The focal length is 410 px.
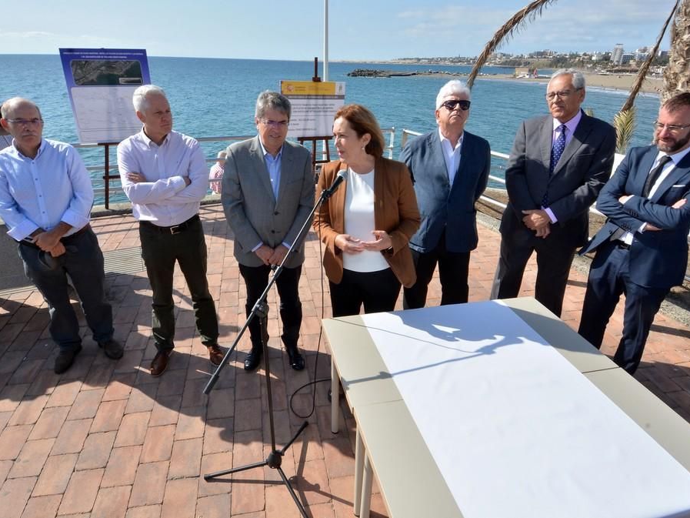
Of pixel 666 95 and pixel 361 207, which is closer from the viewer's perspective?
pixel 361 207

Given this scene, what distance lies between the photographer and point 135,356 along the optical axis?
3173 mm

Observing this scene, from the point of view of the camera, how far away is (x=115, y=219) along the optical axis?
19.2 feet

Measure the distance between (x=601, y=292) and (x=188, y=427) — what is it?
2.85 m

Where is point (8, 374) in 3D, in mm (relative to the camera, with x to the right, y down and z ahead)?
(-2441, 836, 2955)

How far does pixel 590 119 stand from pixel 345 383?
237 centimetres

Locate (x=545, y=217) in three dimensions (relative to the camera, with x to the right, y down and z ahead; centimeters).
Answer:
(138, -28, 278)

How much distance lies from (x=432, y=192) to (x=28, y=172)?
2643 millimetres

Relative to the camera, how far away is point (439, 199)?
2.79 meters

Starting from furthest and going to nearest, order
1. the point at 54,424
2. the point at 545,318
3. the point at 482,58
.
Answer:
the point at 482,58 → the point at 54,424 → the point at 545,318

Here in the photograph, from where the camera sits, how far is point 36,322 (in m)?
3.54

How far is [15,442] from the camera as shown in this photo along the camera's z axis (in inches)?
95.1

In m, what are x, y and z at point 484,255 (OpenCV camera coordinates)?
(1.68, -0.05, 4.90)

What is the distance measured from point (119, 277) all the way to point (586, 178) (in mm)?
4372

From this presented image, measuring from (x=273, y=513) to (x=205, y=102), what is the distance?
49.0 metres

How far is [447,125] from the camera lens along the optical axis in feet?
8.82

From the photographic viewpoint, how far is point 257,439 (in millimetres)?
2441

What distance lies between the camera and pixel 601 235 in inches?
107

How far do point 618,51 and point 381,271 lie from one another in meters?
25.8

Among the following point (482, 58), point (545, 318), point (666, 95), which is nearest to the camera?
point (545, 318)

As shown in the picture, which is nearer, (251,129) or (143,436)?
(143,436)

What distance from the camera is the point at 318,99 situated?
6243mm
